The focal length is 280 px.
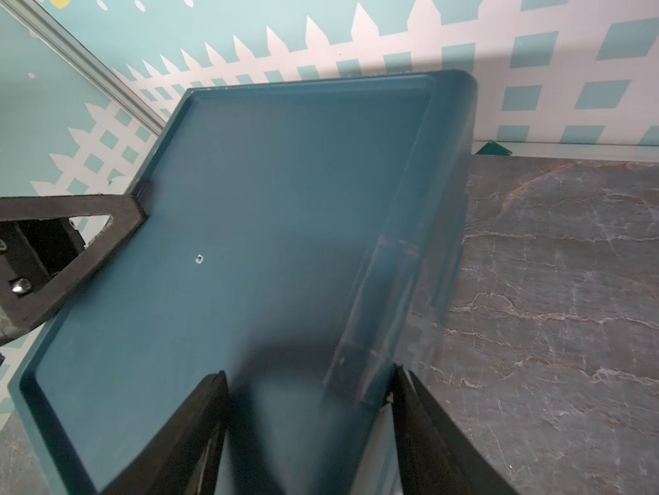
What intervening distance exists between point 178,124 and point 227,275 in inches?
5.18

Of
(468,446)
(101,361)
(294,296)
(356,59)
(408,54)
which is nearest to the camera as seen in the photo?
(468,446)

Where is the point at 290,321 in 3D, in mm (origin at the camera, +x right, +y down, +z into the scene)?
(-15, 25, 102)

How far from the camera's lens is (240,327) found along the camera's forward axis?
0.355ft

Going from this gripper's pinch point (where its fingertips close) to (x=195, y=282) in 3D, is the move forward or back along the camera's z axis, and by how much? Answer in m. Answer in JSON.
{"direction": "forward", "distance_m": 0.030}

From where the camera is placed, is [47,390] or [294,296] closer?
[294,296]

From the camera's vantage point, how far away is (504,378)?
25.6 cm

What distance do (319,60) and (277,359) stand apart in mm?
368

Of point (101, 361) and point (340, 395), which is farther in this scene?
point (101, 361)

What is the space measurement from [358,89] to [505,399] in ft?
0.855

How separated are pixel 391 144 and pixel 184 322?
0.115 metres

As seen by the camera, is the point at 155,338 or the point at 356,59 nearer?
the point at 155,338

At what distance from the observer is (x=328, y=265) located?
10.5 cm

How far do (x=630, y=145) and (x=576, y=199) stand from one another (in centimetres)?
8.3

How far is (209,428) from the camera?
79 mm

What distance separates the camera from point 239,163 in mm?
147

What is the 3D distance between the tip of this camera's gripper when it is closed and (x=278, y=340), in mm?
20

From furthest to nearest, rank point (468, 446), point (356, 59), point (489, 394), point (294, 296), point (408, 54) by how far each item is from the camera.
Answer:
point (356, 59) → point (408, 54) → point (489, 394) → point (294, 296) → point (468, 446)

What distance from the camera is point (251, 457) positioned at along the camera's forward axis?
0.286ft

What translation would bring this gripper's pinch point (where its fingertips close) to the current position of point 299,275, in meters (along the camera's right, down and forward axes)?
(-0.004, -0.038, 0.012)

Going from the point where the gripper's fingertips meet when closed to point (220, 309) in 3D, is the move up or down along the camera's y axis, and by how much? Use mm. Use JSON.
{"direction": "up", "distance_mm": 23}

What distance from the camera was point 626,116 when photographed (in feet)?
0.943

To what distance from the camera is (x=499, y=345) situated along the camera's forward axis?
0.871 feet

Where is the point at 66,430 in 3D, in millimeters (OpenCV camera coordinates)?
(-123, 80, 121)

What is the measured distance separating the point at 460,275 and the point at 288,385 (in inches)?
9.93

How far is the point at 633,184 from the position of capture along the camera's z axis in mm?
275

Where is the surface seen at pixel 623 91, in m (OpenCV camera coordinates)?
(0.264, -0.131, 0.270)
